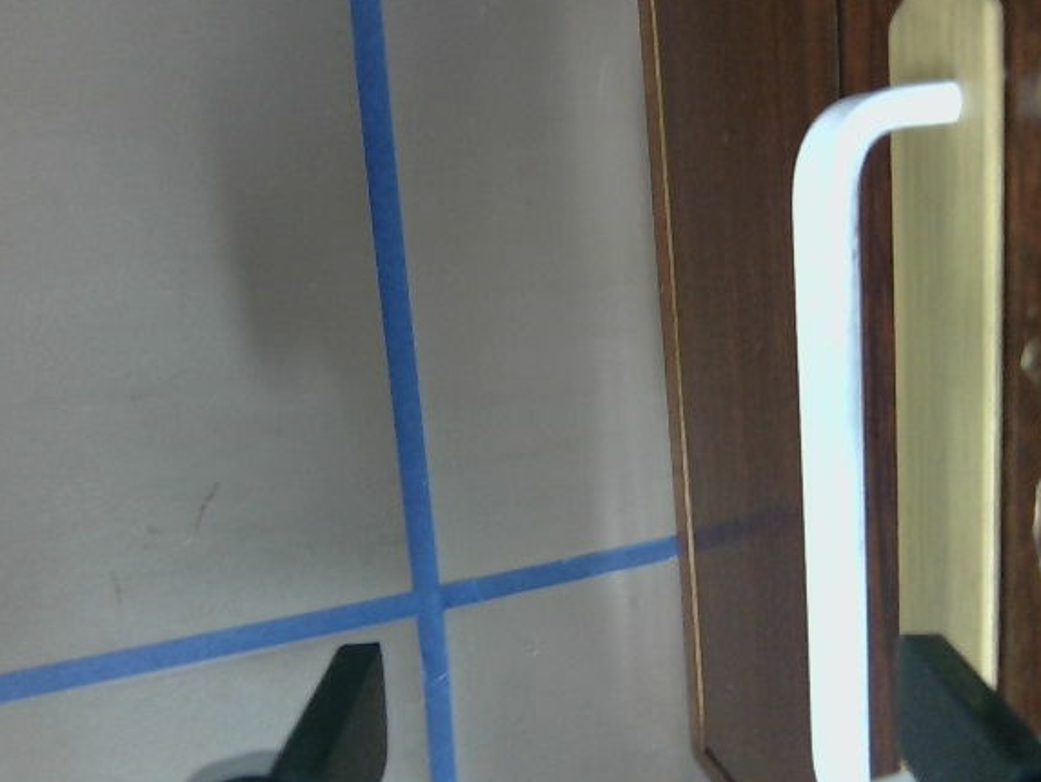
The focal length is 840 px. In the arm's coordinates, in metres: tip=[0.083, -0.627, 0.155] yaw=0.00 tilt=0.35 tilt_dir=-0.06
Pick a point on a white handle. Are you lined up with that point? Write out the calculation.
White handle: pixel (827, 444)
Spot straight below the gripper: (456, 458)
Offset right in the picture: about 0.045 m
Offset up in the picture: about 0.036 m
Picture right, in the arm's axes = (cos(yaw), sin(yaw)) = (cos(0.00), sin(0.00)) = (1.000, 0.000)
Picture up, in the arm's axes = (-sin(yaw), cos(yaw)) = (0.000, 1.000)
Move = offset right * picture right + offset up * picture up = 0.045 * (1.000, 0.000) + 0.036 * (0.000, 1.000) = (0.045, 0.036) m
Goal = tip + move = (0.083, -0.627) + (0.045, 0.036) = (0.128, -0.591) m
Distance to move = sqrt(0.045^2 + 0.036^2) = 0.058 m
Lined up (within 0.02 m)? 0.058 >= 0.02, so no
